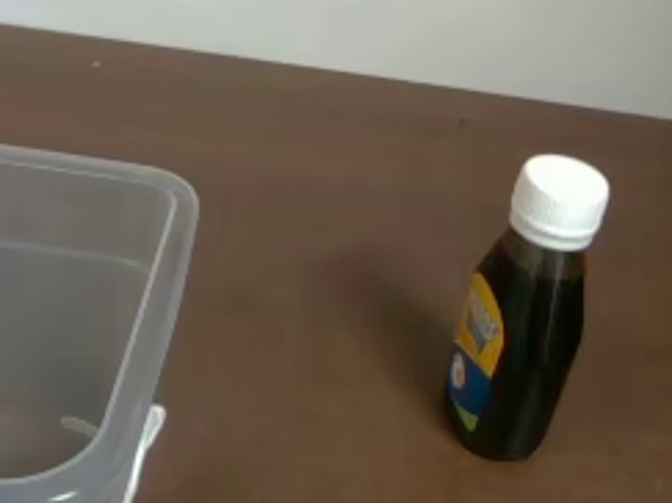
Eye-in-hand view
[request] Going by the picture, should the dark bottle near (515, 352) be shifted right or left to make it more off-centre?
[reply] right
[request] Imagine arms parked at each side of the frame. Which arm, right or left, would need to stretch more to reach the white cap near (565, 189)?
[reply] left
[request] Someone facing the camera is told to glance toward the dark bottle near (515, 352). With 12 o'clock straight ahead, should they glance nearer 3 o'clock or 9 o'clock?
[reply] 9 o'clock
